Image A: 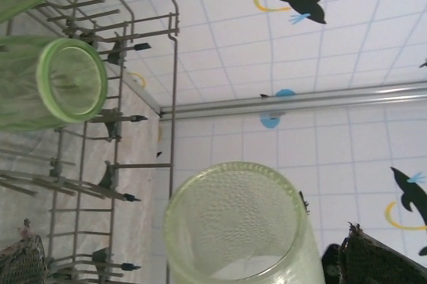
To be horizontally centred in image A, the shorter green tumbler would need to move right.
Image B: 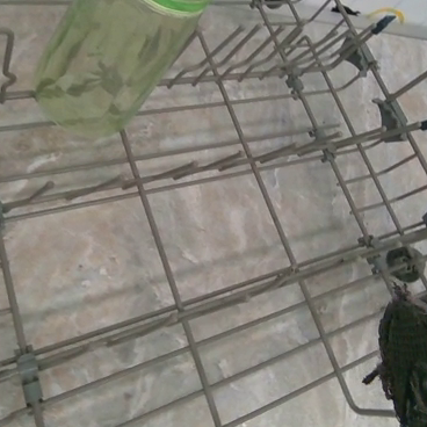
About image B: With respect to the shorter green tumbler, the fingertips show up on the right side of the frame.
